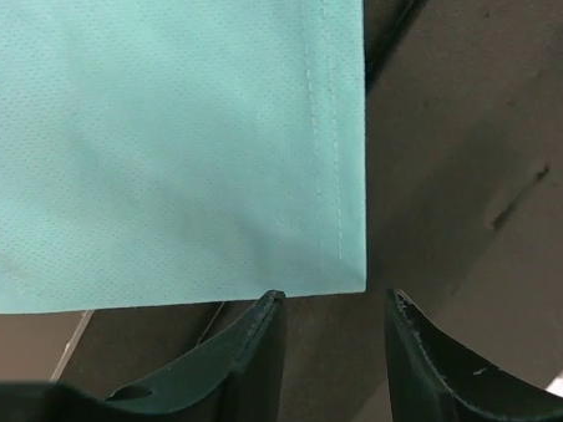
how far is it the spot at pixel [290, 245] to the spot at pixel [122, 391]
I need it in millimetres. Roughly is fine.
90 mm
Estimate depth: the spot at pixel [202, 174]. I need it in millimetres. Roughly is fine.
154 mm
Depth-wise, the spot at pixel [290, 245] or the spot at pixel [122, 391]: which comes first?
The spot at pixel [122, 391]
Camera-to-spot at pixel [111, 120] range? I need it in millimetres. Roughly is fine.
151 mm
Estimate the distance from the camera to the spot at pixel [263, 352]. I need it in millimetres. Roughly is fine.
104 mm
